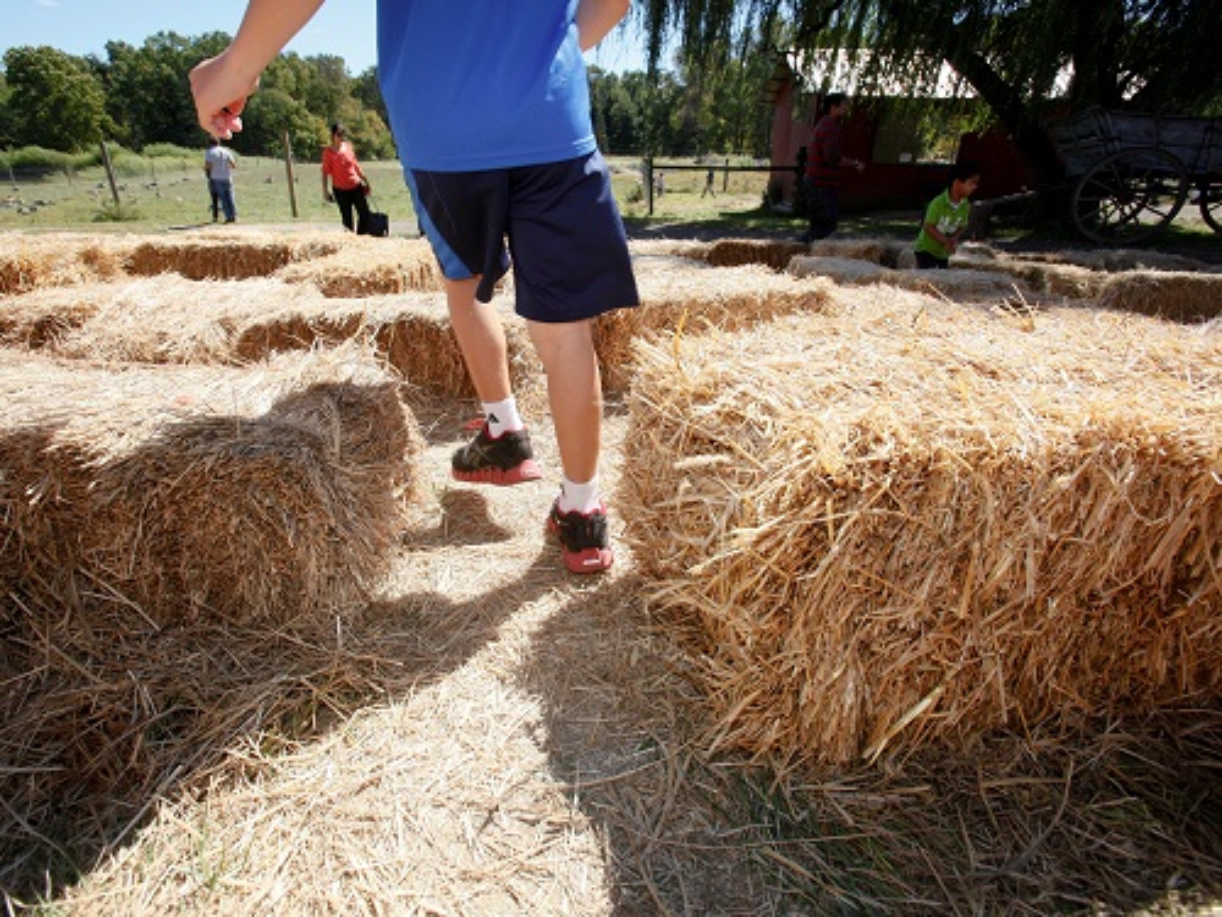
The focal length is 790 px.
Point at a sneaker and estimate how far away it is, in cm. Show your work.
Position in the image: (497, 458)
Edges: (450, 460), (534, 458)
Span in the image = sqrt((534 - 450)**2 + (460 - 458)**2) = 84 px
True span ~ 18.2 cm
Distance = focal length * true span / span in the image = 790 * 18.2 / 84 = 171.2 cm
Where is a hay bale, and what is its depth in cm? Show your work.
Position in the image: (915, 277)
Edges: (790, 265), (1035, 292)
Span in the image = sqrt((1035 - 790)**2 + (292 - 265)**2) = 246 px
True span ~ 94.9 cm
Distance = focal length * true span / span in the image = 790 * 94.9 / 246 = 304.8 cm
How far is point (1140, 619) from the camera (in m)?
1.26
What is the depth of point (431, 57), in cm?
132.9
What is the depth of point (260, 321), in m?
2.38
